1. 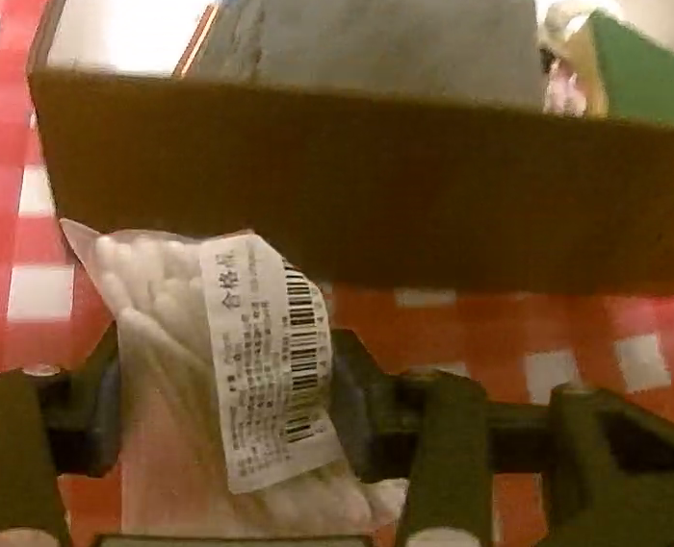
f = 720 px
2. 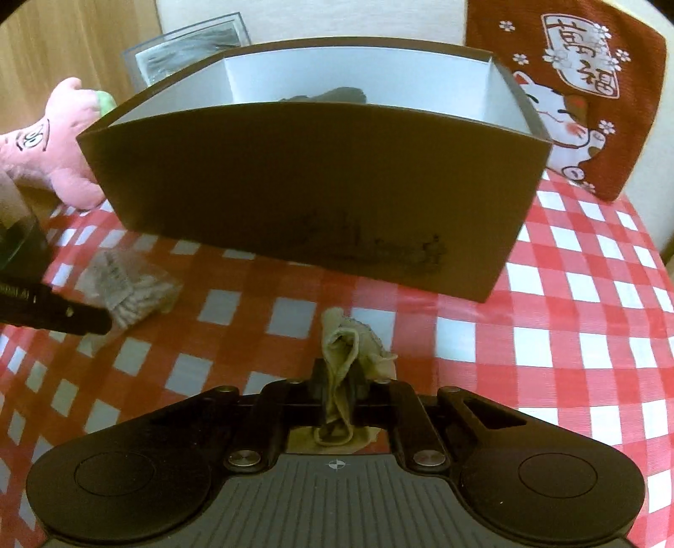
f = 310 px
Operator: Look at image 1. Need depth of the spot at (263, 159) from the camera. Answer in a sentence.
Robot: From the lens, the spot at (263, 159) is about 9.1 in away.
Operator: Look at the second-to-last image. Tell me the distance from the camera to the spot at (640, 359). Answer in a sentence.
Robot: The distance between the lens and the spot at (640, 359) is 12.8 in.
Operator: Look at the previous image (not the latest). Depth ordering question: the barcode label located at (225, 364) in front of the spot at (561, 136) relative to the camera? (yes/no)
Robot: Yes.
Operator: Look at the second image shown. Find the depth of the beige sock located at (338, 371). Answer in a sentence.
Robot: Looking through the camera, the beige sock located at (338, 371) is about 4.5 in away.
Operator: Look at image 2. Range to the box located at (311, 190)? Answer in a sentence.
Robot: The camera's distance to the box located at (311, 190) comes out to 6.4 in.
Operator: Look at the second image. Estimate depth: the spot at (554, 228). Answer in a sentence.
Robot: Measured from the camera, the spot at (554, 228) is 9.0 in away.
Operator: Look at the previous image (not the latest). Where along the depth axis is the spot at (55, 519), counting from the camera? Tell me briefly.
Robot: The spot at (55, 519) sits 2.6 in from the camera.
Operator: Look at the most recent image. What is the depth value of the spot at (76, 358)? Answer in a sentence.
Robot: Looking through the camera, the spot at (76, 358) is about 7.3 in away.
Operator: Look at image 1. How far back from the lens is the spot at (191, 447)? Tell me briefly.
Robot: The spot at (191, 447) sits 5.5 in from the camera.
